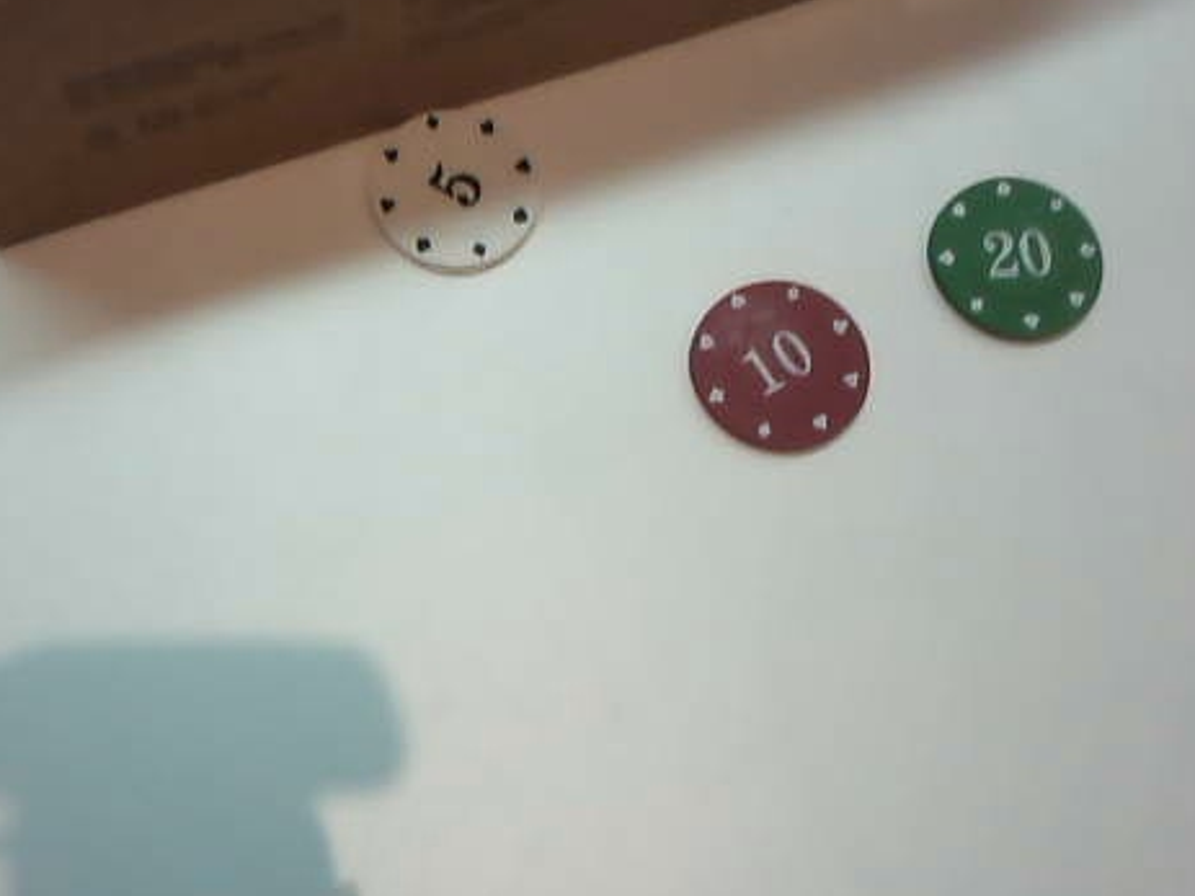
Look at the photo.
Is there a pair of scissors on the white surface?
No, there is not.
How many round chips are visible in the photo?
There are three round chips visible.
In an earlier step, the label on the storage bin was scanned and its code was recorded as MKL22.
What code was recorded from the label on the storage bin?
The recorded code was MKL22.
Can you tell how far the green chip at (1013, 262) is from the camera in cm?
The green chip at (1013, 262) sits about 26.4 cm away.
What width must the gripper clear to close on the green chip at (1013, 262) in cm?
About 3.9 cm.
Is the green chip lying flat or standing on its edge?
The green chip is lying flat on the surface.
